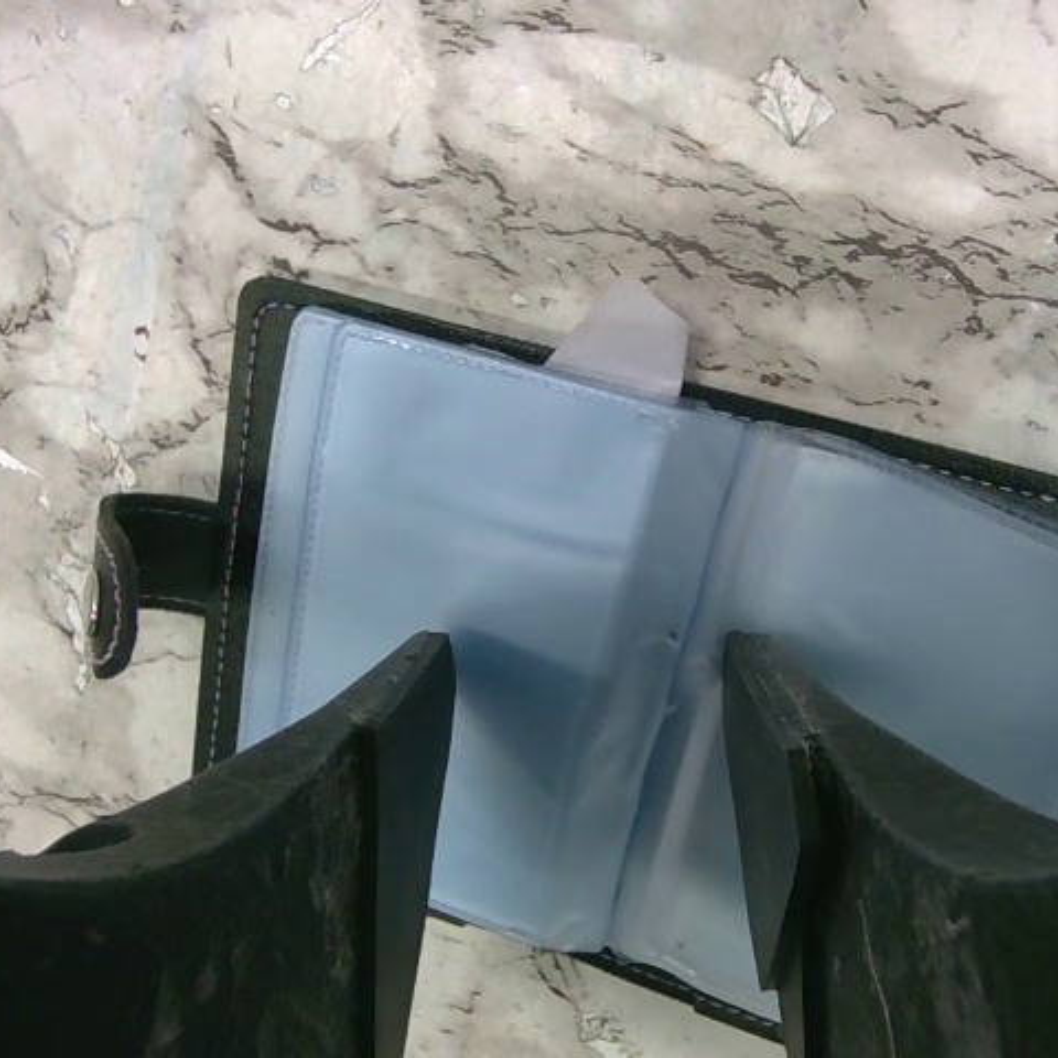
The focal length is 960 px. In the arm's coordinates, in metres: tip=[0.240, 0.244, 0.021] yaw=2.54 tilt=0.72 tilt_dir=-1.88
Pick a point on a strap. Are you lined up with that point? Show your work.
Strap: at (162, 530)
Spot straight below the gripper: (589, 653)
Offset right in the picture ≈ -0.072 m
Offset up in the picture ≈ 0.018 m
Picture right, in the arm's axes = (cos(yaw), sin(yaw)) = (cos(2.54), sin(2.54)) = (-0.824, 0.566)
Picture up, in the arm's axes = (-sin(yaw), cos(yaw)) = (-0.566, -0.824)
Move = offset right × picture right + offset up × picture up = -0.072 × (-0.824, 0.566) + 0.018 × (-0.566, -0.824) = (0.049, -0.056) m
Goal = tip + move = (0.240, 0.244) + (0.049, -0.056) = (0.289, 0.188) m
Distance to move = √(0.049² + (-0.056)²) = 0.074 m
Lined up (within 0.02 m)? 0.074 ≥ 0.02, so no
